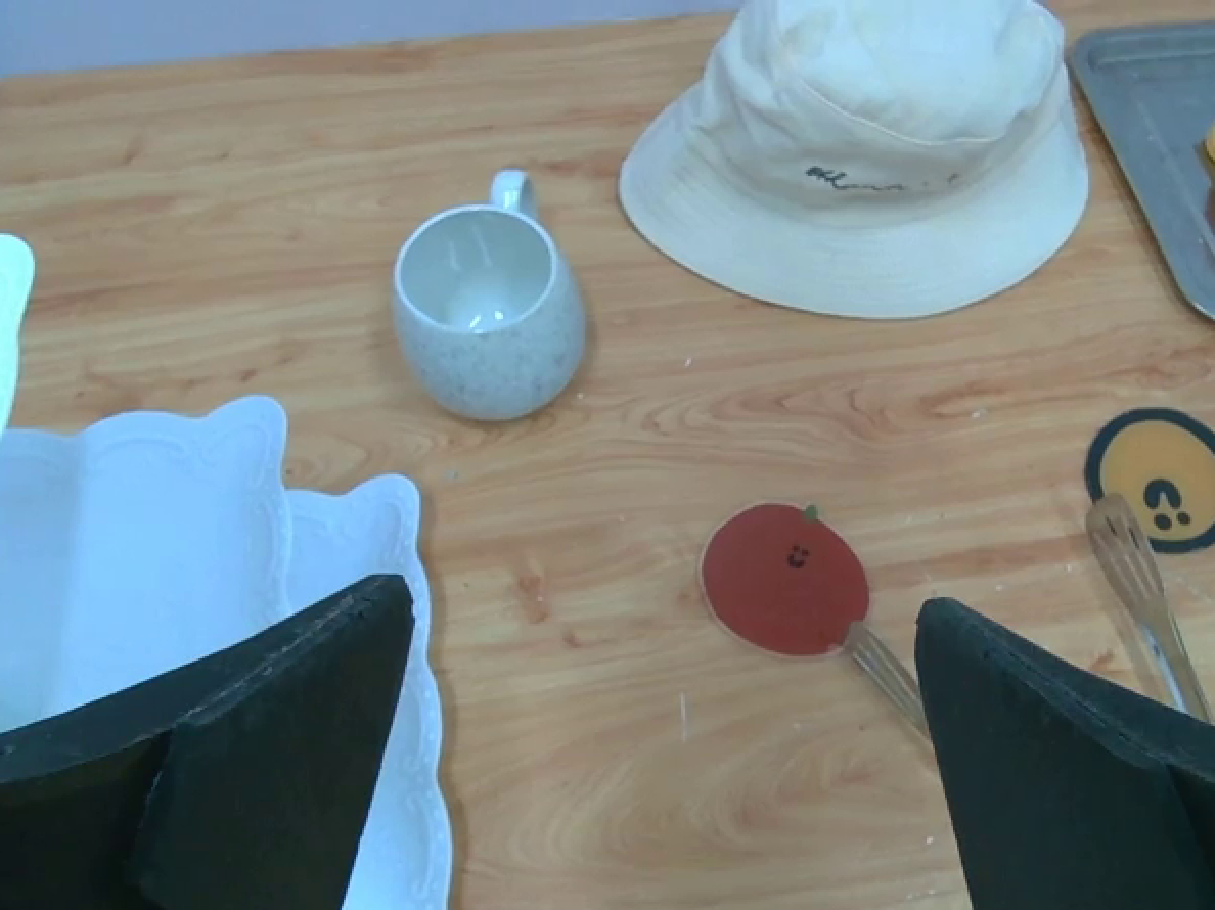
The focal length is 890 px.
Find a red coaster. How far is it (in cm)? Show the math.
Location: (782, 579)
Edges: (726, 524), (841, 640)
Apparent size = √((841 − 726)² + (640 − 524)²) = 163 px
Physical size ≈ 8.2 cm
Distance from the camera = focal length × physical size ÷ apparent size = 890 × 8.2 ÷ 163 = 44.8 cm
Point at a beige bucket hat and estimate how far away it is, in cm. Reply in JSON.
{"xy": [868, 133], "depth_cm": 45.1}
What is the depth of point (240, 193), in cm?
54.9
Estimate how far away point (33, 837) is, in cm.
6.1
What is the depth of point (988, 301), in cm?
52.5
